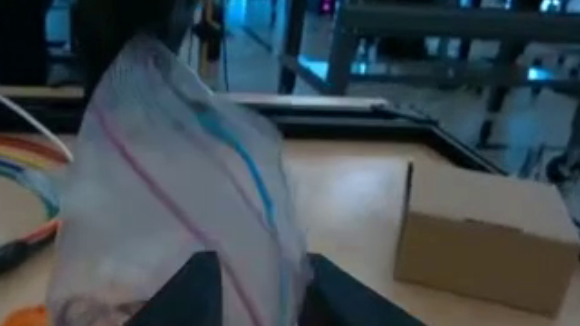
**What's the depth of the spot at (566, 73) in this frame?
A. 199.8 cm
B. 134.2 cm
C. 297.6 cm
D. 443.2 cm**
C

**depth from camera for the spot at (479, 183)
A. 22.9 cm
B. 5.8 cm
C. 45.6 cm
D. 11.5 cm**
C

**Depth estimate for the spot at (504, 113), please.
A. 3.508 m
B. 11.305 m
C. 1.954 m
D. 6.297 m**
A

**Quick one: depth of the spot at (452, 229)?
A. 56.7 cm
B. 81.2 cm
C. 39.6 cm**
C

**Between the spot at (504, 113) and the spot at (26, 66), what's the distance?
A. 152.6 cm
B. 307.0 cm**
B

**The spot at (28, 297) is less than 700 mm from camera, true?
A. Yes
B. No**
A

